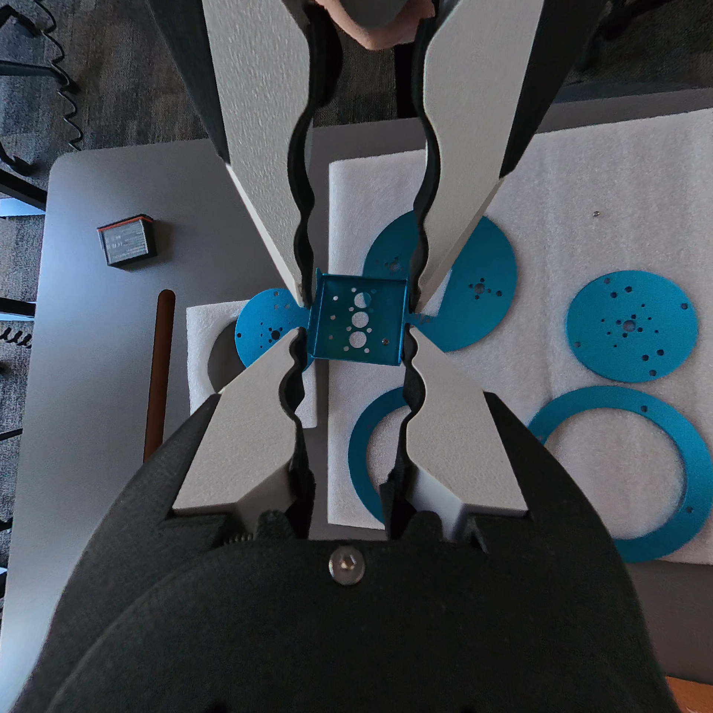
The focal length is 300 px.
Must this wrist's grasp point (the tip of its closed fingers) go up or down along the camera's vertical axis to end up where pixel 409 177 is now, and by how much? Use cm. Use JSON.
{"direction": "up", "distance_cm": 13.7}

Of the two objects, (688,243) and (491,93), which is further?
(688,243)

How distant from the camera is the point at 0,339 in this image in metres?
1.237

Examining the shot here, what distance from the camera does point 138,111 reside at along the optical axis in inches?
46.20

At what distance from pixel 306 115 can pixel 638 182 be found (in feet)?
0.866

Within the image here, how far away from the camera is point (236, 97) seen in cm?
8.0

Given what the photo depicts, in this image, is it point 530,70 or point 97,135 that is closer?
point 530,70

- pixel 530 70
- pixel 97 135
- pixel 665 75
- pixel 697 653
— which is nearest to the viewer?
pixel 530 70

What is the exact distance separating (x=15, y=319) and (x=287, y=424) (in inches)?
69.34

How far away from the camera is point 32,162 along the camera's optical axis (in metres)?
1.261

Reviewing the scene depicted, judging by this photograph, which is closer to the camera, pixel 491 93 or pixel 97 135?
pixel 491 93

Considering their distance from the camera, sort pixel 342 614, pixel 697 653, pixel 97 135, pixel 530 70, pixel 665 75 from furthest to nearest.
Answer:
pixel 97 135, pixel 665 75, pixel 697 653, pixel 530 70, pixel 342 614

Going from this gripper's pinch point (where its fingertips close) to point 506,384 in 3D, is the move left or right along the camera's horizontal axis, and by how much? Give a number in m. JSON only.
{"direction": "right", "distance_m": 0.115}

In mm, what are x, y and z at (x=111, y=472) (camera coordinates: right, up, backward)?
(-245, -116, -300)

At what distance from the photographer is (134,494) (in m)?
0.065

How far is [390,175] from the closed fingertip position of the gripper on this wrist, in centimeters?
17.6

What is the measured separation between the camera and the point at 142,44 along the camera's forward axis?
3.881ft

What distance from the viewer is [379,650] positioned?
0.041 m

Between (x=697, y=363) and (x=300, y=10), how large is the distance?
29.4cm

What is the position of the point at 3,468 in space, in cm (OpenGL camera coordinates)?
(-143.2, -45.4, -121.2)

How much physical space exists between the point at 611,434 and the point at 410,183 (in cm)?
24.5

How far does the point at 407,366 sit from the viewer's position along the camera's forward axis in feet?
0.406

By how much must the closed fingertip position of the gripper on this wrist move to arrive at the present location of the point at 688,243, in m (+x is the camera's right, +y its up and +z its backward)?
(0.233, 0.065, -0.057)

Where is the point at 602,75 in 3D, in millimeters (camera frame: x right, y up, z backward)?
(719, 822, -874)

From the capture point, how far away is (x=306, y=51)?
0.239 feet

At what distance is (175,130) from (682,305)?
1547 millimetres

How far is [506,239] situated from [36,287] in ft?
5.763
